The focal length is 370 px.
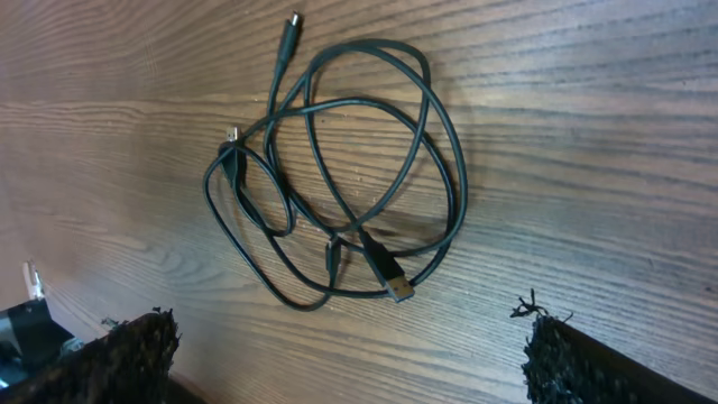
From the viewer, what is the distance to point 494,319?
212 millimetres

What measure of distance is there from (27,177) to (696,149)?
803 millimetres

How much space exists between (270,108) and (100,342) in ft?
0.685

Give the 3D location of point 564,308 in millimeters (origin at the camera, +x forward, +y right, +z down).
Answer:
(188, 109, 56)

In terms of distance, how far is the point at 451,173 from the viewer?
20.2cm

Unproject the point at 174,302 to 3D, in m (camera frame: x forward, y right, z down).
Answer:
(0.424, -0.213, 0.120)

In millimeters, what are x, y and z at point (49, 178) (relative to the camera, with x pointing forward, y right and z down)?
(534, -454, -31)

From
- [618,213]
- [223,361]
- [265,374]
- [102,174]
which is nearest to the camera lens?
[618,213]

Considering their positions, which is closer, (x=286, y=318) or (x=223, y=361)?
(x=286, y=318)

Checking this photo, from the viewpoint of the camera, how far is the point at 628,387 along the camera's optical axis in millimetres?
63

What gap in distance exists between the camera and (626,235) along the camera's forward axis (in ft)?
0.541

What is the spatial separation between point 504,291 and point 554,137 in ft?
0.289

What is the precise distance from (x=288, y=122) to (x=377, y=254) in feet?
0.369

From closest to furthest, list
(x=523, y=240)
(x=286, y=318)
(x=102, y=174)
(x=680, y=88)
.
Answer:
(x=680, y=88) < (x=523, y=240) < (x=286, y=318) < (x=102, y=174)

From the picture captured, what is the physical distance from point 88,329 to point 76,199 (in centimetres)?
27.6

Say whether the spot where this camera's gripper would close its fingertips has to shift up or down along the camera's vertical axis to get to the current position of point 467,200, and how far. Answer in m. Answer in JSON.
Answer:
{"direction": "up", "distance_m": 0.035}

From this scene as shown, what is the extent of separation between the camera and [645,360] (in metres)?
0.175

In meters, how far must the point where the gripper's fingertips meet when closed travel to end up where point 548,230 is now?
0.132

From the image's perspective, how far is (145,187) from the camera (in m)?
0.388

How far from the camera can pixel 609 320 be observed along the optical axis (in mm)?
178

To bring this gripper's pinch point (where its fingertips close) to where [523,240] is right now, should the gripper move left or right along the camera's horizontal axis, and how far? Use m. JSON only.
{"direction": "right", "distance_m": 0.088}

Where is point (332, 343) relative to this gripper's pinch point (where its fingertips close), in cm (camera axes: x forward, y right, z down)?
(19.9, -1.9, 8.1)

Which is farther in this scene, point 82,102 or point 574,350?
point 82,102

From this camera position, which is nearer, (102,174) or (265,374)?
(265,374)

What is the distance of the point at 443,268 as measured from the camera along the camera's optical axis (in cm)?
22.1

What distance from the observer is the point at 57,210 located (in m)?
0.552
